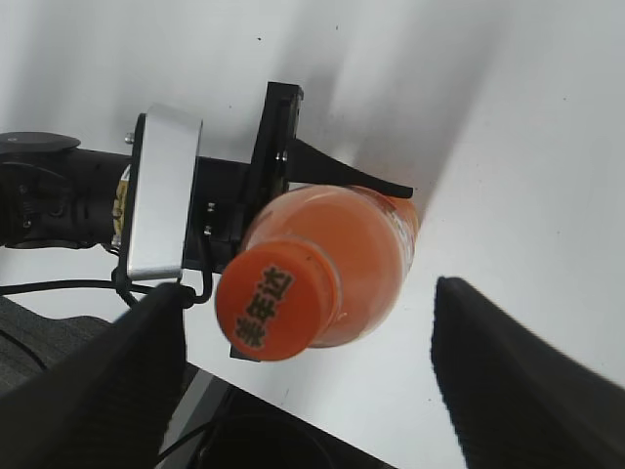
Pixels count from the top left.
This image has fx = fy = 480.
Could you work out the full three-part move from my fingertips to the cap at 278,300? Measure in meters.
left by 0.008 meters, then up by 0.005 meters, then forward by 0.001 meters

